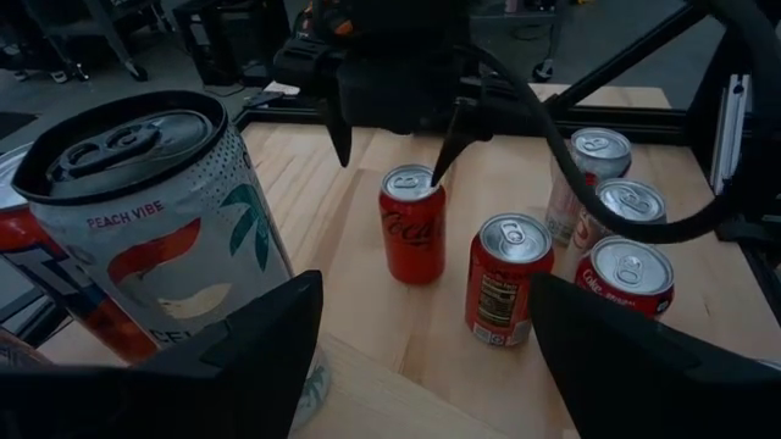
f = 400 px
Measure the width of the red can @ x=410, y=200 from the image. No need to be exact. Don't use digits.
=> Six centimetres
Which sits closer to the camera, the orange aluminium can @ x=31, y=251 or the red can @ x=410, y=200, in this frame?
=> The orange aluminium can
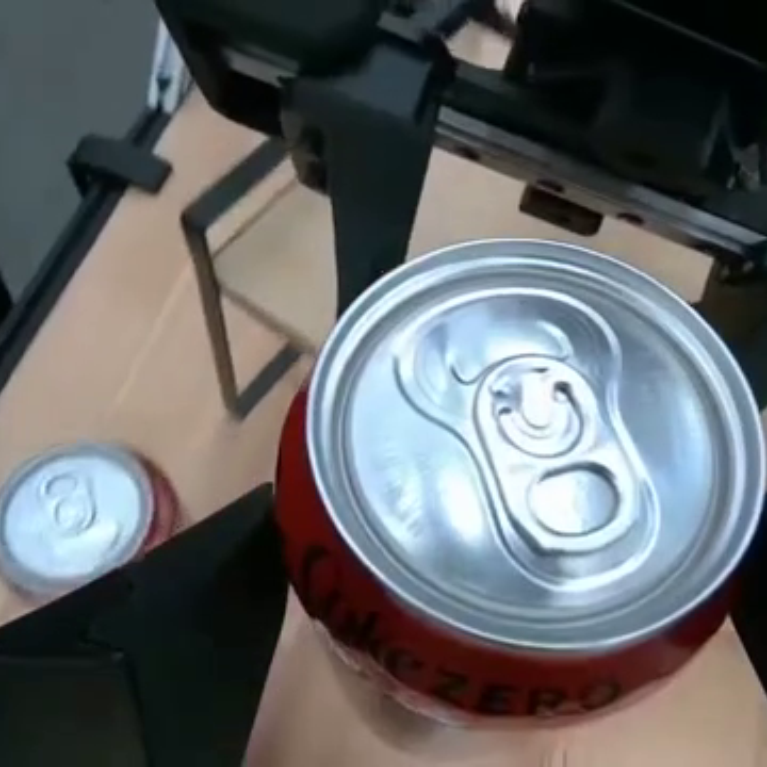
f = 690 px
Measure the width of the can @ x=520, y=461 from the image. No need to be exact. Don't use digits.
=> Six centimetres
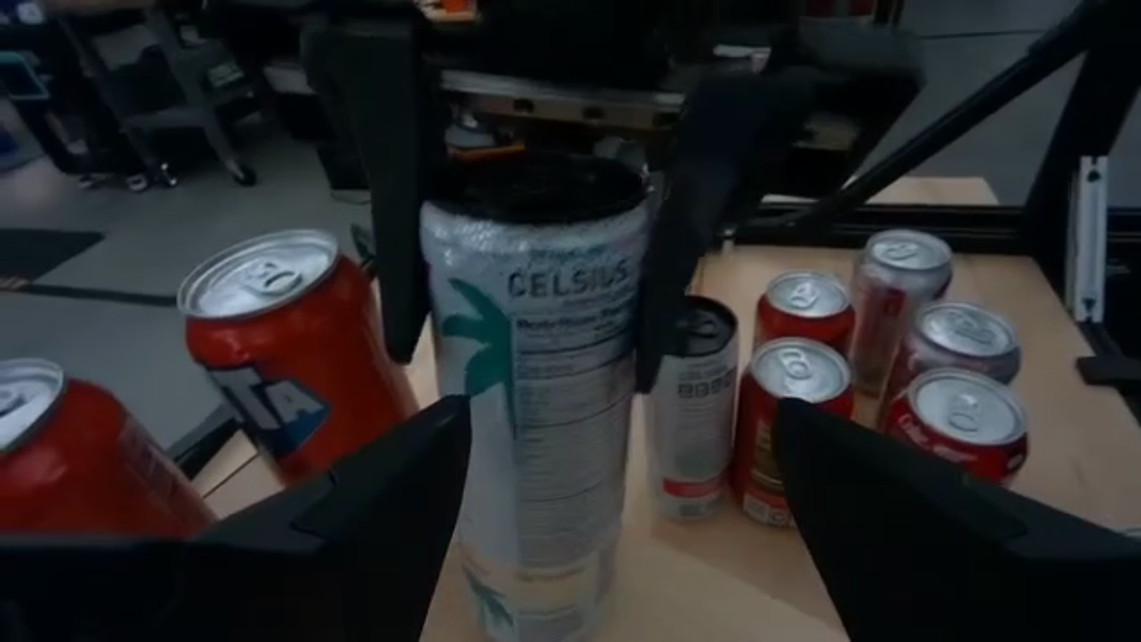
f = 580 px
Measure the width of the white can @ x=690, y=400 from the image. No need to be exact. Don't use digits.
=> Five centimetres
